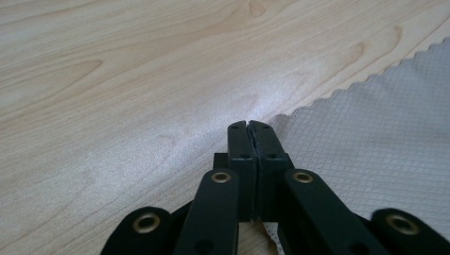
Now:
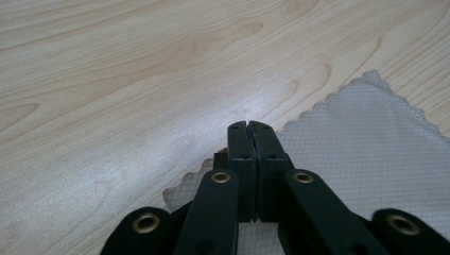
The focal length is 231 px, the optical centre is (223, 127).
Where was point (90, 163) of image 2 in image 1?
[154, 117]
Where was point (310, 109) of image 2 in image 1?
[379, 73]
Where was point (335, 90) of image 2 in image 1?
[407, 54]
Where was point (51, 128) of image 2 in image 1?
[115, 83]
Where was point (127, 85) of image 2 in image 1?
[186, 44]
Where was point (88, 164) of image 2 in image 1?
[152, 118]
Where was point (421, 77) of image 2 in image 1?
out of view
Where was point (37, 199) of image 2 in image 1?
[107, 149]
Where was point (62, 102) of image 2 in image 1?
[124, 59]
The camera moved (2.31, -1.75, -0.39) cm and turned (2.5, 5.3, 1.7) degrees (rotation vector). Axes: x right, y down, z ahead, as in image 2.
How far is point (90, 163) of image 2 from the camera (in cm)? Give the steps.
In image 1: (154, 117)
Lens distortion: small
Without the rotation = (154, 117) rotated by (-2.5, -5.3, -1.7) degrees = (130, 129)
Parallax in x = 130 - 90 = 40 px
Pixels from centre = 130 - 223 = -93 px
Depth = (focal length * move right - pixels from centre * move ahead) / parallax = (231 * 2.31 - (-93) * (-0.39)) / 40 = (533.61 - 36.27) / 40 = 497.34 / 40 = 12.4 cm
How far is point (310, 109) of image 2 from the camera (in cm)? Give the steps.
In image 1: (379, 73)
Lens distortion: small
Without the rotation = (379, 73) rotated by (-2.5, -5.3, -1.7) degrees = (347, 82)
Parallax in x = 347 - 310 = 37 px
Pixels from centre = 347 - 223 = 124 px
Depth = (focal length * move right - pixels from centre * move ahead) / parallax = (231 * 2.31 - 124 * (-0.39)) / 37 = (533.61 - (-48.36)) / 37 = 581.97 / 37 = 15.7 cm
